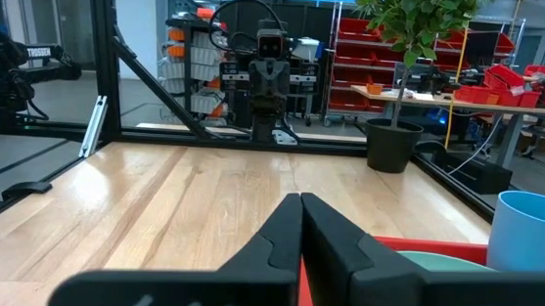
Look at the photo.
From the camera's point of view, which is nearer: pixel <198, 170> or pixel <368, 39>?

pixel <198, 170>

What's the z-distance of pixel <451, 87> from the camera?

about 2.70 metres

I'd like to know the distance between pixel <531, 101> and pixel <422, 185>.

about 2.71 metres

